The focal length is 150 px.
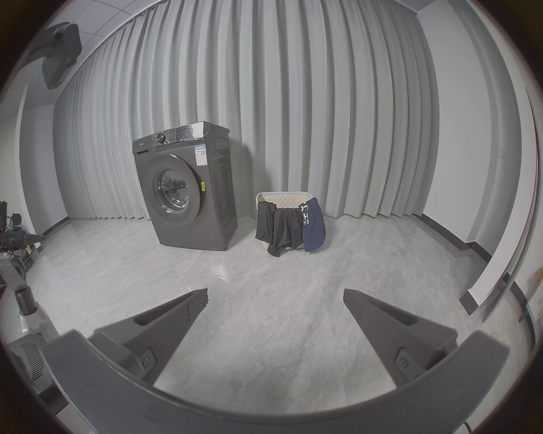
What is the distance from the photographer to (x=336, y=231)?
4.045 ft

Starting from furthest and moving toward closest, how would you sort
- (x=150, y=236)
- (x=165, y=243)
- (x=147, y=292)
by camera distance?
(x=150, y=236) → (x=165, y=243) → (x=147, y=292)

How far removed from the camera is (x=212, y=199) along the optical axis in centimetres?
83.3

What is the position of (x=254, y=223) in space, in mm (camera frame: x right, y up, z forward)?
(-168, -58, 1408)

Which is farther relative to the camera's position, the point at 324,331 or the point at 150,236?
the point at 150,236

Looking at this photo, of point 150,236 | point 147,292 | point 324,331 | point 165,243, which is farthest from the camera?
point 150,236

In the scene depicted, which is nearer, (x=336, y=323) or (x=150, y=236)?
(x=336, y=323)

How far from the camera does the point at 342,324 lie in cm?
52.2

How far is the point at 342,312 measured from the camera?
1.891ft

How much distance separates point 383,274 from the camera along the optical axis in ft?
2.462

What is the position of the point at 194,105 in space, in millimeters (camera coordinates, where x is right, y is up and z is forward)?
(-694, 1012, 1037)

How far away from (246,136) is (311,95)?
2.170 ft

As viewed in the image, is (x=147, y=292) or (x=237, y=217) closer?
(x=147, y=292)

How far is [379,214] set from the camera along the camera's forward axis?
4.903 ft

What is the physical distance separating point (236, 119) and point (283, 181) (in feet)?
2.265

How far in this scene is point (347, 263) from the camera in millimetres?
869

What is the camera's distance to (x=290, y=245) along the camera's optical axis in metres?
0.944

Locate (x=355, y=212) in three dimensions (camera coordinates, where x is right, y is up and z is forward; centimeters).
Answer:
(87.0, 4.9, 141.4)

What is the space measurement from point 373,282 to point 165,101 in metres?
2.191

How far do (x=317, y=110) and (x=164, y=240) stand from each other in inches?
65.00

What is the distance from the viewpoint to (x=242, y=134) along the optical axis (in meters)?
1.175

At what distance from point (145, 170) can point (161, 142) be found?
254 mm

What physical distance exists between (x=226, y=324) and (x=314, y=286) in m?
0.482
